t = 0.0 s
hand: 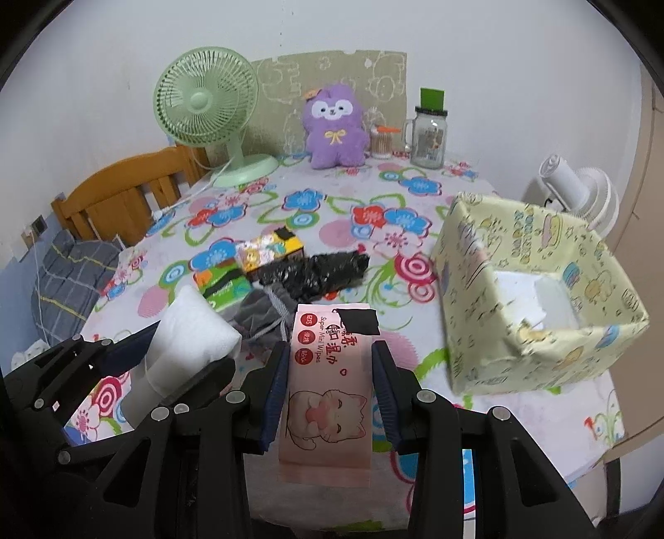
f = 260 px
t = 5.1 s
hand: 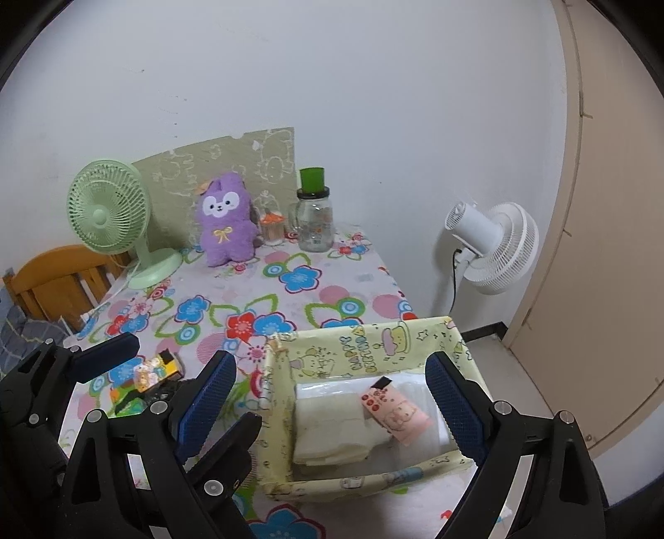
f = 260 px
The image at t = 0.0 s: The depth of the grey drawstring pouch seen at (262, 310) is 214mm.
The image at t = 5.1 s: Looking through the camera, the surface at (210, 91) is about 440mm away.
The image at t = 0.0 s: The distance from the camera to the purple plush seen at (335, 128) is 475mm.
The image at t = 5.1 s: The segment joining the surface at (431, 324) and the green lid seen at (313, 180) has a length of 384mm.
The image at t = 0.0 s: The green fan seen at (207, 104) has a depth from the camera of 341mm.
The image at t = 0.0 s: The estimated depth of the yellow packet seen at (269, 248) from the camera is 292mm.
